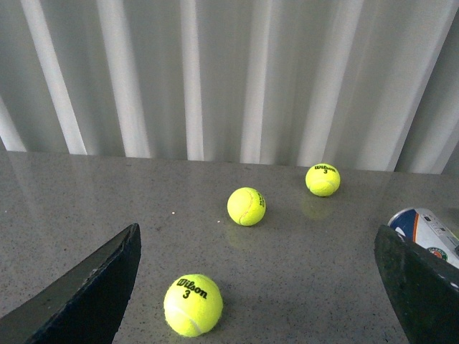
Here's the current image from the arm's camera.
**If the gripper must move toward the tennis ball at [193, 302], should it shift right or left in this view?
(a) right
(b) left**
b

**To close the horizontal gap between the tennis ball and the gripper by moving only the tennis ball, should it be shifted left or right?
(a) left
(b) right**
b

